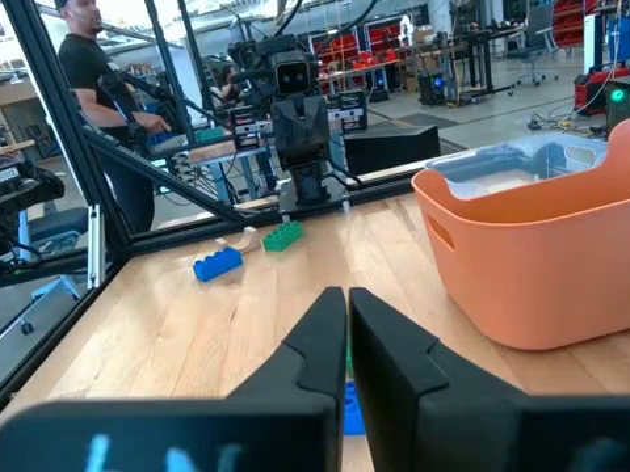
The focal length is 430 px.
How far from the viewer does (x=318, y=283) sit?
50.7 cm

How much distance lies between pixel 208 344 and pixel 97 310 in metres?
0.23

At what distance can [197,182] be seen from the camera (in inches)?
80.50

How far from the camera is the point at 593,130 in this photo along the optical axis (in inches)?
137.28

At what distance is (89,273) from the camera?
667 mm

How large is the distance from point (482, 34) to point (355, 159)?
11.843ft

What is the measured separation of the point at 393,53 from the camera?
540.0 centimetres

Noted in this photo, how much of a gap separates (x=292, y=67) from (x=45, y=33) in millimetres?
386

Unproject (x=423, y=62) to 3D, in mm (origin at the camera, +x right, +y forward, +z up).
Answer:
(1413, 5500, 2271)

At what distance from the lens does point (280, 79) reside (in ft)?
1.92

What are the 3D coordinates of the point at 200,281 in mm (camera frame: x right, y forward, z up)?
(-160, 588, -63)

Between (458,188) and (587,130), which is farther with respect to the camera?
(587,130)

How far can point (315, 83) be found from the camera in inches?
23.89

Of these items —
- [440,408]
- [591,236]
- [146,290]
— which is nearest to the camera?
[440,408]

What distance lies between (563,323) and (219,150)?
1796 millimetres

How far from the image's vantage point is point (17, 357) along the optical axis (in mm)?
493

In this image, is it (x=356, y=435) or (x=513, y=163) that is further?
(x=513, y=163)
